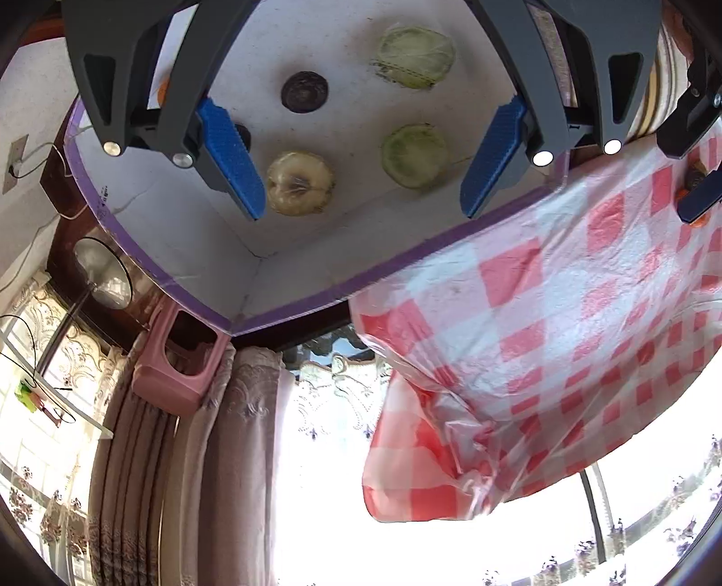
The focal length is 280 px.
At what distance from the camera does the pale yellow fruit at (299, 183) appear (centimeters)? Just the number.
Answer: 22.6
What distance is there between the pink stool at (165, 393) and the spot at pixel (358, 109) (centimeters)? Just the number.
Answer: 102.0
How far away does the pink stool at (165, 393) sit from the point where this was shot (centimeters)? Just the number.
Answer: 74.9
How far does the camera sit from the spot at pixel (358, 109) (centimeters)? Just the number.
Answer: 21.3
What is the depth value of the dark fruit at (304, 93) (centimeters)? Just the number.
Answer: 18.0
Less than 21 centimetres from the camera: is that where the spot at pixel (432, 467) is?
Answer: No.
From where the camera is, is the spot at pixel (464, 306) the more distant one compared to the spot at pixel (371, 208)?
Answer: No.
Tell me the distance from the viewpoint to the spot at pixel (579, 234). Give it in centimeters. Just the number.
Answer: 18.2
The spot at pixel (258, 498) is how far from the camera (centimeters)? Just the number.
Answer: 64.6
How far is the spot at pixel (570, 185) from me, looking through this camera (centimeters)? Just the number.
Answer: 15.4
